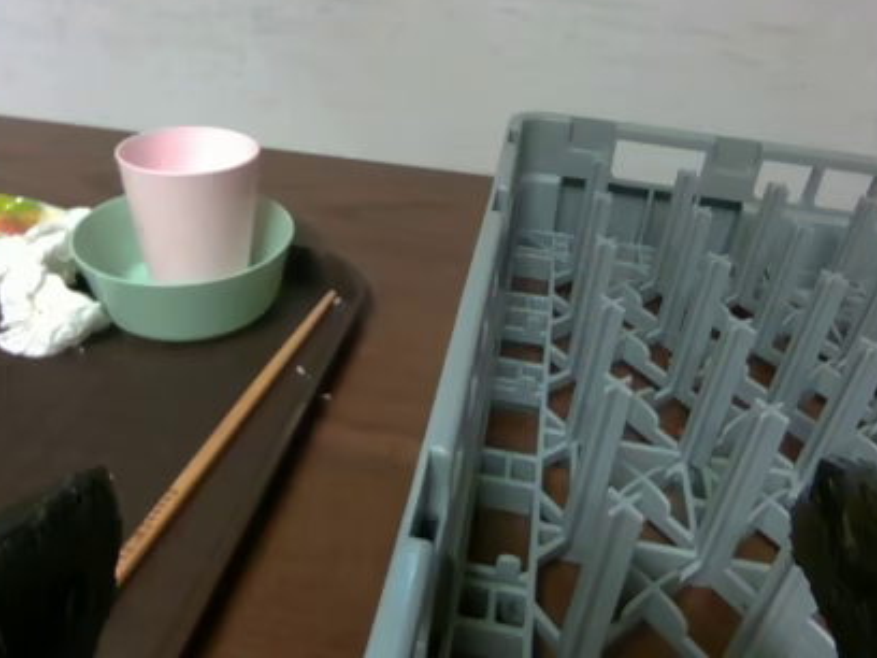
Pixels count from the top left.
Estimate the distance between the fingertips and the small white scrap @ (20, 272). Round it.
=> 0.35m, roughly.
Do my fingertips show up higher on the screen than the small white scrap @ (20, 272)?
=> No.
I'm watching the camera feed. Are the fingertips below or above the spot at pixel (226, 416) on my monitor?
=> The fingertips appear below the spot at pixel (226, 416) in the picture.
